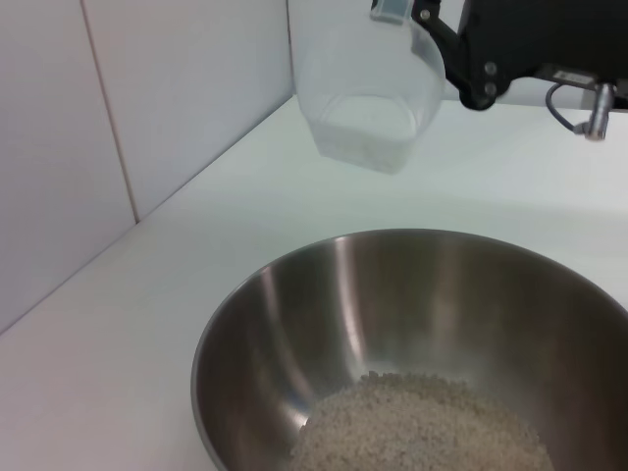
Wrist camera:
<question>Camera distance of the rice seen at 421,428 (inches)? Just the number.</question>
<answer>14.4</answer>
<question>Is the tiled wall seen at 118,118 more in the foreground than point 172,181?</question>
<answer>yes</answer>
<question>Check if point 54,420 is closer to camera than point 244,451.</question>
<answer>no</answer>
<question>What distance separates the tiled wall seen at 118,118 from the rice seen at 421,428 (inches)? Just the number.</question>
<answer>14.9</answer>
<question>I need to know which of point 549,272 and point 444,192 is farther from the camera.</question>
<answer>point 444,192</answer>
<question>depth from camera for point 64,66
(Unit: inches) Just the number.</question>
<answer>18.9</answer>
<question>Give me the range from the camera to point 27,235. (Unit: inches) Just the number.</question>
<answer>18.8</answer>
